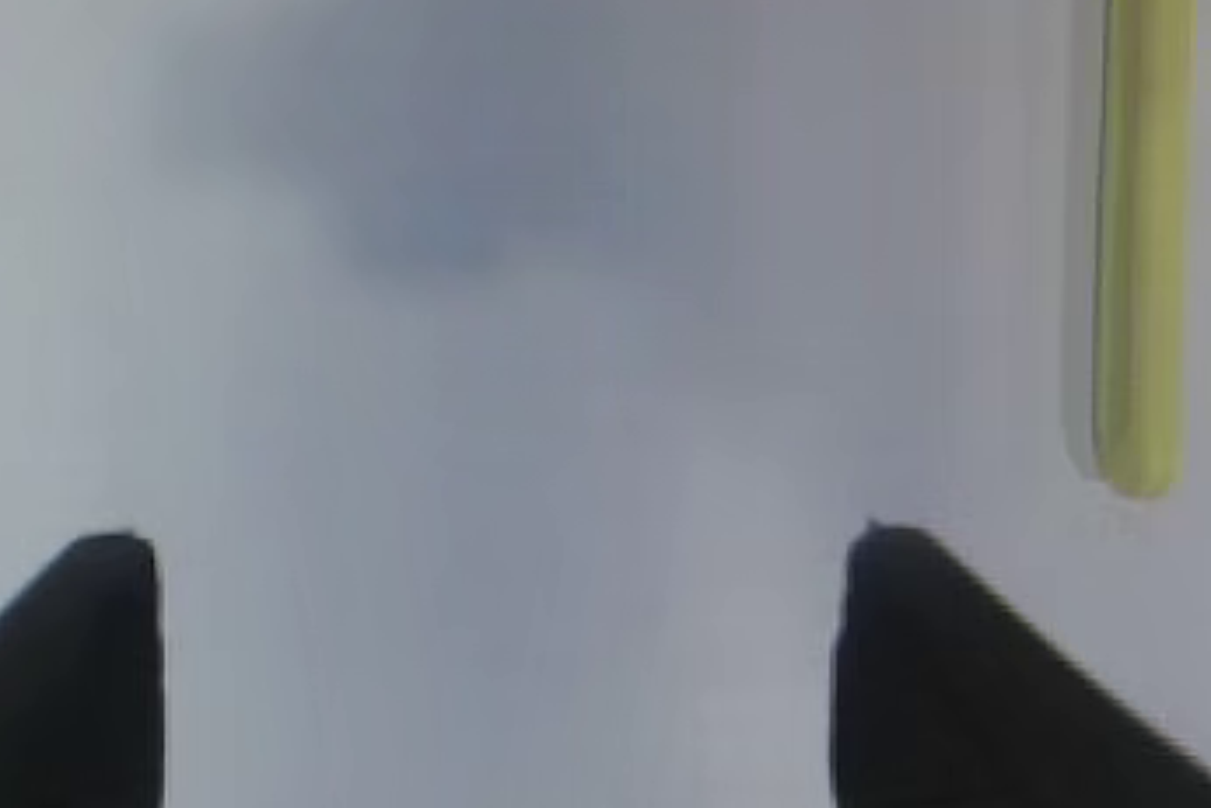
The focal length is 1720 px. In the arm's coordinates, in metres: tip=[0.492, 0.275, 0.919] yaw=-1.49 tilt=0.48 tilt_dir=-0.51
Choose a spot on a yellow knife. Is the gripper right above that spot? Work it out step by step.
Yellow knife: at (1142, 120)
Going straight down, the gripper lands at: (222, 434)
Gap right in the picture ≈ 0.157 m
Gap up in the picture ≈ 0.051 m
Picture right, in the arm's axes = (cos(yaw), sin(yaw)) = (cos(-1.49), sin(-1.49)) = (0.081, -0.997)
Picture up, in the arm's axes = (-sin(yaw), cos(yaw)) = (0.997, 0.081)
Move = gap right * picture right + gap up * picture up = 0.157 * (0.081, -0.997) + 0.051 * (0.997, 0.081) = (0.064, -0.152) m
Target = tip + move = (0.492, 0.275) + (0.064, -0.152) = (0.556, 0.123) m
Length of the move = sqrt(0.064^2 + (-0.152)^2) = 0.165 m
Lined up (within 0.02 m)? 0.165 >= 0.02, so no
